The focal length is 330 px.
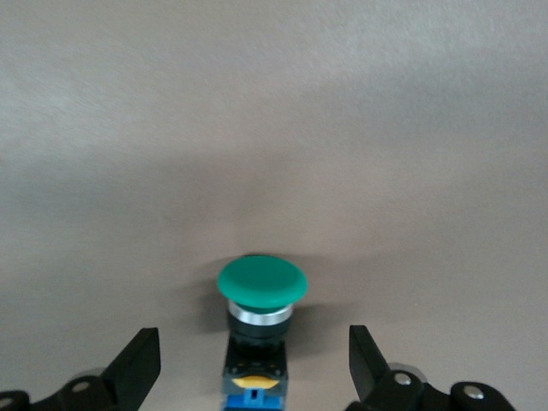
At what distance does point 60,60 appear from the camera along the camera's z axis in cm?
13.1

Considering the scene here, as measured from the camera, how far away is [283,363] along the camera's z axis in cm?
14.6

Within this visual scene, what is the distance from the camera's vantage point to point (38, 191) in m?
0.145

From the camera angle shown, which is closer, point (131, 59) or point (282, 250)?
point (131, 59)

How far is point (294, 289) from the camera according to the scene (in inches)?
5.42

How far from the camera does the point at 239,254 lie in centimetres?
16.0

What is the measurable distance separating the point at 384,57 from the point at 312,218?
7.5 centimetres

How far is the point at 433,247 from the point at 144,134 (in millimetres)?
145

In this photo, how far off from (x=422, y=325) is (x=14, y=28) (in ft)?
0.744

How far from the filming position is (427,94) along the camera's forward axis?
0.468 ft

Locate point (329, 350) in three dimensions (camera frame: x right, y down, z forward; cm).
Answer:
(2.8, 7.6, 17.8)

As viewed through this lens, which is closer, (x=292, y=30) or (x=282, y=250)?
(x=292, y=30)

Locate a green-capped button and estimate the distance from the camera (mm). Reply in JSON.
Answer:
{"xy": [261, 295], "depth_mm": 134}

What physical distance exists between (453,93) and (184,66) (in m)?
0.115

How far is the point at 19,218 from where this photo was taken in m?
0.148

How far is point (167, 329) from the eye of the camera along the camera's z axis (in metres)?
0.169

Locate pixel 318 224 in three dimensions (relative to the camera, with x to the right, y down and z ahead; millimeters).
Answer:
(20, 7, 157)

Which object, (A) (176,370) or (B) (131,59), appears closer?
(B) (131,59)
